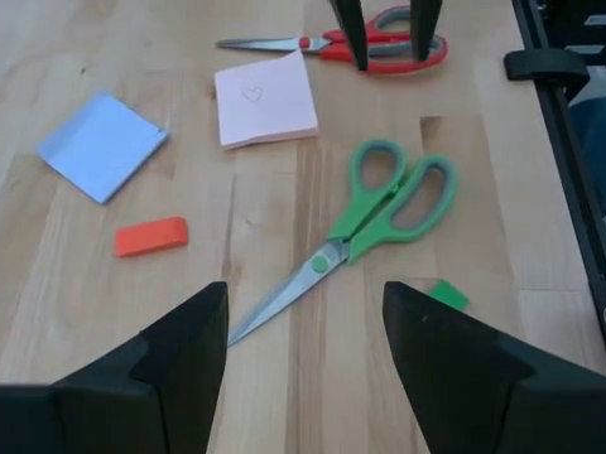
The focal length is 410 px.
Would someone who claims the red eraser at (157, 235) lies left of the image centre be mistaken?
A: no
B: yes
A
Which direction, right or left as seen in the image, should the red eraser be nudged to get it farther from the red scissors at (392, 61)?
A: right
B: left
B
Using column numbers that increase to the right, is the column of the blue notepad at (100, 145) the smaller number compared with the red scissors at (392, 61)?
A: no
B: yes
B
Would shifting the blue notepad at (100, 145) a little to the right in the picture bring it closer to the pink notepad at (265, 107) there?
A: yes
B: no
A
